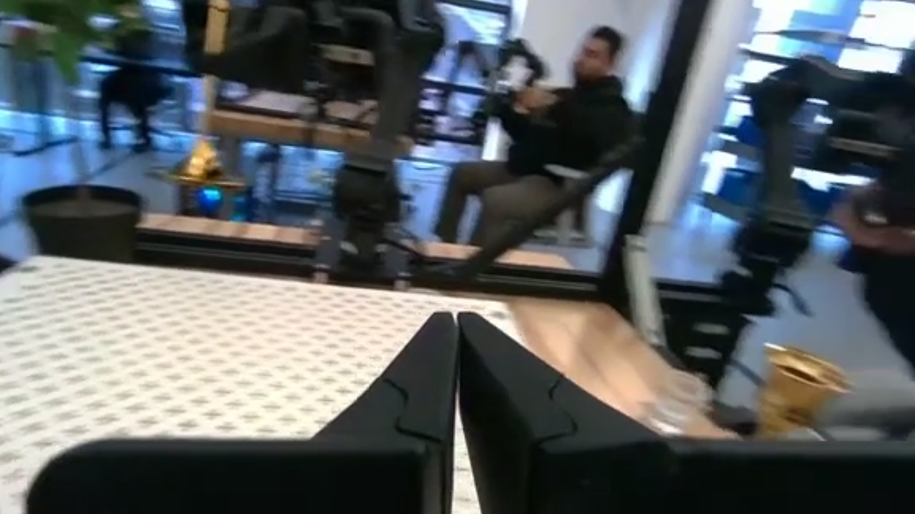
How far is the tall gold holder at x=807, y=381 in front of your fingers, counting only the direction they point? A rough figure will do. About 4 in
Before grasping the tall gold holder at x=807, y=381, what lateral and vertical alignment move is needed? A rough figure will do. Right: 7 in, then down: 3 in
